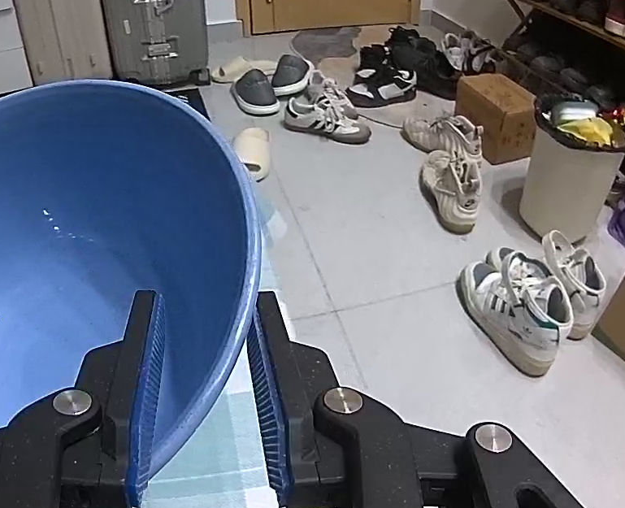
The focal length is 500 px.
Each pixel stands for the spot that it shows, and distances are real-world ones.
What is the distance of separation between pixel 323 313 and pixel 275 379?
98.6cm

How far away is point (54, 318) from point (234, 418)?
0.188 m

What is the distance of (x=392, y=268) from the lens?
3.864ft

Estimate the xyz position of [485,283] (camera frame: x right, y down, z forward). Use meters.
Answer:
(0.386, 0.072, 1.062)

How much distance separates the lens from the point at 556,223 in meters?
1.219

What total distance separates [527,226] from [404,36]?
1107mm

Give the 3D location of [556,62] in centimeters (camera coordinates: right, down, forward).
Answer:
(85.2, -59.0, 144.6)

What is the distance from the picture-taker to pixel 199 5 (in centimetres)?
165.4

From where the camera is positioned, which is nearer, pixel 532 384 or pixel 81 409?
pixel 81 409

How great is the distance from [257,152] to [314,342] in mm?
663

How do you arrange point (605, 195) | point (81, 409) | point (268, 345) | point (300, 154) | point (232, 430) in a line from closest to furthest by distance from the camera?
1. point (81, 409)
2. point (268, 345)
3. point (232, 430)
4. point (605, 195)
5. point (300, 154)

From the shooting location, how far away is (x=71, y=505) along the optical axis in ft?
0.211

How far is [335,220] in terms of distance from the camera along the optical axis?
4.257ft

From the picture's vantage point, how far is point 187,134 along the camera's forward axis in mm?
165

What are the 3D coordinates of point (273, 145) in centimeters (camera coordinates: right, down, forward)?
(-12.0, -34.3, 154.8)

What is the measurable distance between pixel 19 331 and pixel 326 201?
3.885 ft

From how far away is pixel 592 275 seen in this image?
38.10 inches

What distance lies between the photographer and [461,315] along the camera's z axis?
3.542ft

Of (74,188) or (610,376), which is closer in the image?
(74,188)

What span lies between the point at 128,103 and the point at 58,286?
8.9 centimetres

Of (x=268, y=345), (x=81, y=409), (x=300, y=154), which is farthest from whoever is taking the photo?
(x=300, y=154)

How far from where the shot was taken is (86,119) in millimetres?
182

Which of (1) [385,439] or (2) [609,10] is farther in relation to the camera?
(2) [609,10]
